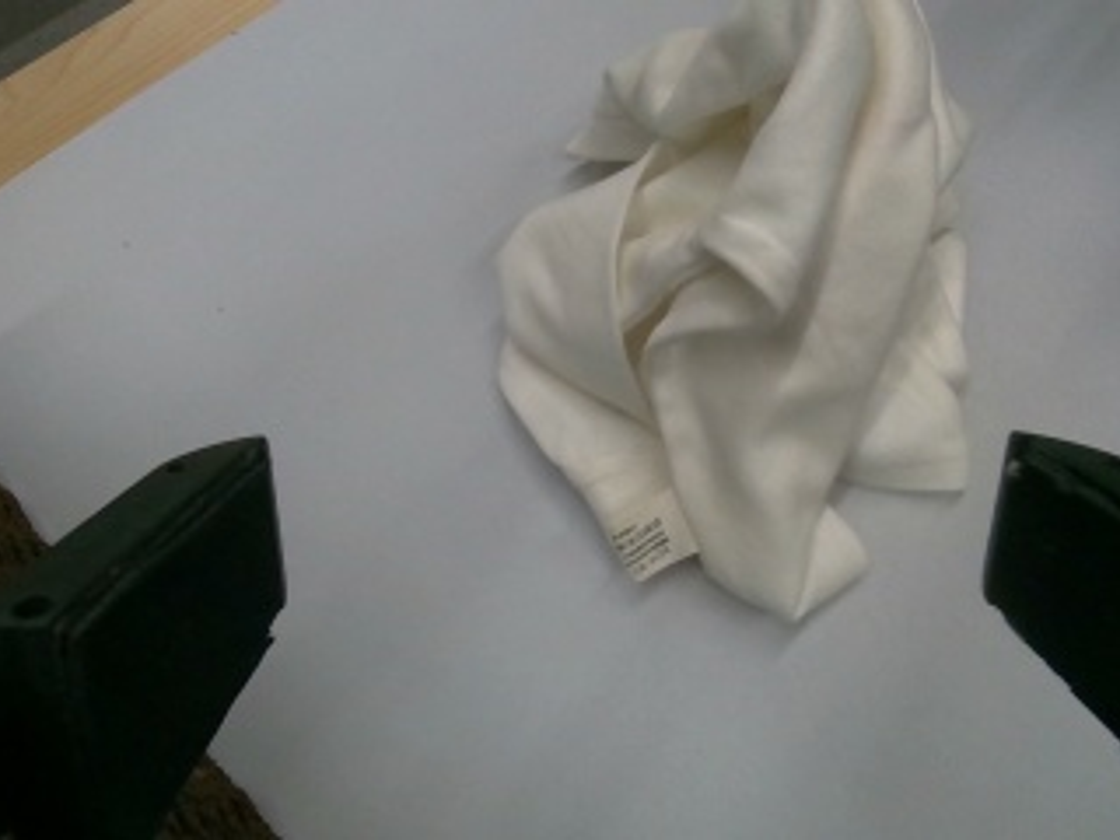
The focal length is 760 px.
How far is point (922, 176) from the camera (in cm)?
19.3
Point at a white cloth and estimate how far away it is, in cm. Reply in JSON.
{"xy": [736, 285], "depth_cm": 19.6}
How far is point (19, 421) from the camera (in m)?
0.28
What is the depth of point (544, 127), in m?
0.34
